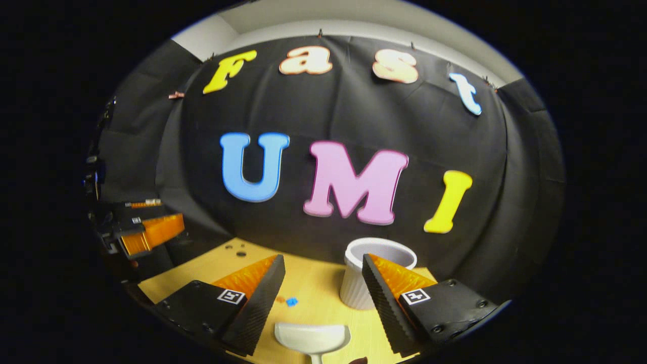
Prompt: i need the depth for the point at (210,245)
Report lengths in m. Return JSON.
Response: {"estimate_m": 0.698}

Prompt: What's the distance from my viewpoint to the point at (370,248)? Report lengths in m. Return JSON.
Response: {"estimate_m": 0.524}

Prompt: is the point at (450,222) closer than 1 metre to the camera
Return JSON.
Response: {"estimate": true}

